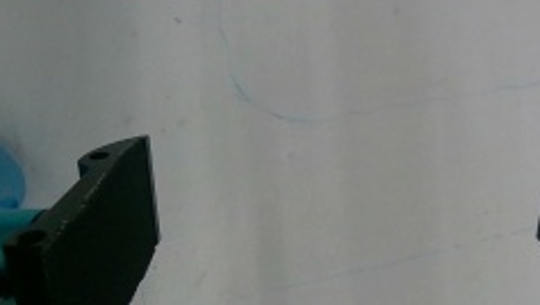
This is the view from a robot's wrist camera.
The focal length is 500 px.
Distance of the point at (x=110, y=260) from the lens? (in inches)
3.4
If I'm looking through this camera, how far away is the point at (x=491, y=53)? (in inches)
9.2
How far does the point at (x=87, y=199) lie from the point of view of this shot? (in inches)
3.1
In the actual world, the point at (x=224, y=80) is how far from the point at (x=87, y=199)? (in inches)
5.6
